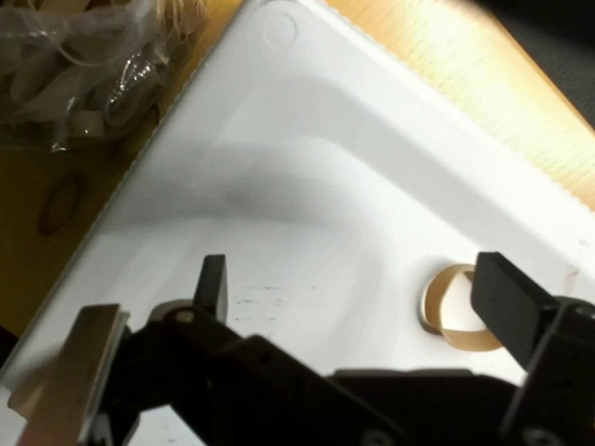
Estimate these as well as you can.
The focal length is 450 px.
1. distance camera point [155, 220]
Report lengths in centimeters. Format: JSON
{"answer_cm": 20.9}
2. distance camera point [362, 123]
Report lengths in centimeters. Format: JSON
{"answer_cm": 20.4}
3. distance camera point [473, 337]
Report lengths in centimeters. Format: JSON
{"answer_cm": 23.2}
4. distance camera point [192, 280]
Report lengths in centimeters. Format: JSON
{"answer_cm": 22.3}
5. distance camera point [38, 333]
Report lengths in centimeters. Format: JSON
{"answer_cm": 22.4}
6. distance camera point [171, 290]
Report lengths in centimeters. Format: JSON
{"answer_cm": 22.4}
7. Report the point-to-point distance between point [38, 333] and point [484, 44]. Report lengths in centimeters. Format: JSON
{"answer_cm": 35.1}
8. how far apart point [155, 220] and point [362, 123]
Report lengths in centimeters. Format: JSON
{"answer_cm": 10.4}
